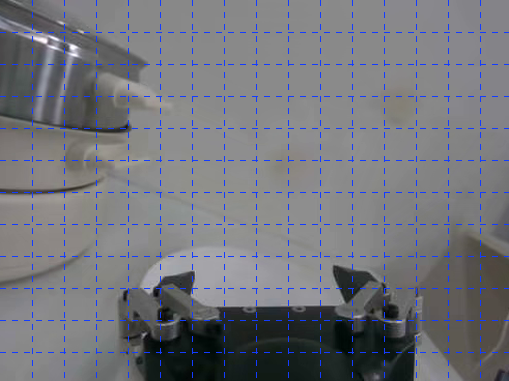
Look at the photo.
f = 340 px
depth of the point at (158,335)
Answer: approximately 0.141 m
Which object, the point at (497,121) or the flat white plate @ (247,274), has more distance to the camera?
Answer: the point at (497,121)
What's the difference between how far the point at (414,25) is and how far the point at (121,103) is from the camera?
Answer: approximately 0.331 m
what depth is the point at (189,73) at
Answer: approximately 0.626 m
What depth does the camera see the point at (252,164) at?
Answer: approximately 0.664 m
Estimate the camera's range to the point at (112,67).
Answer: approximately 0.295 m
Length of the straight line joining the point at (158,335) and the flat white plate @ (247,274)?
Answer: approximately 0.320 m
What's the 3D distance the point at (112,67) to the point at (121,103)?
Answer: approximately 0.038 m
